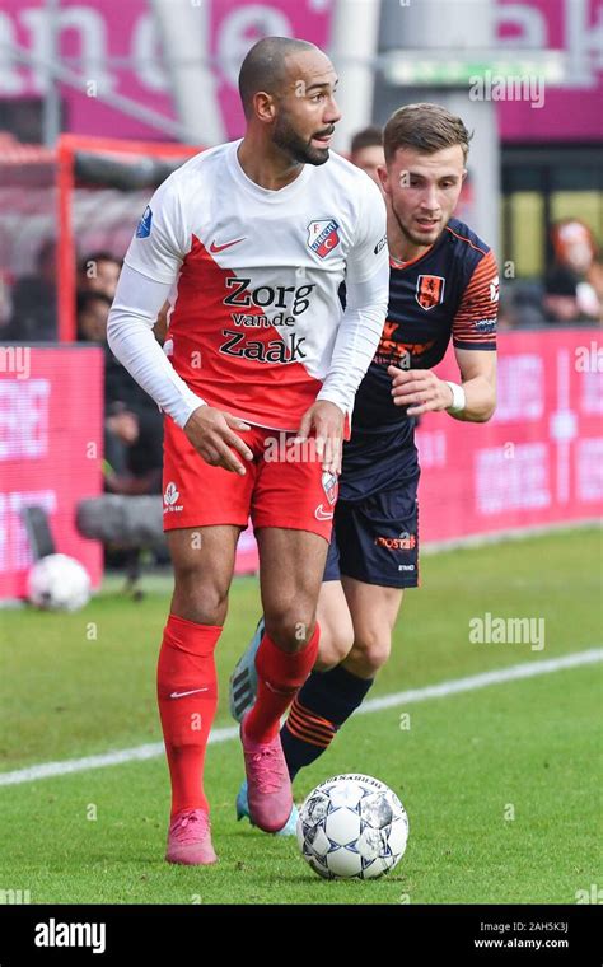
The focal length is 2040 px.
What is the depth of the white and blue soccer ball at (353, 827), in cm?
568.8
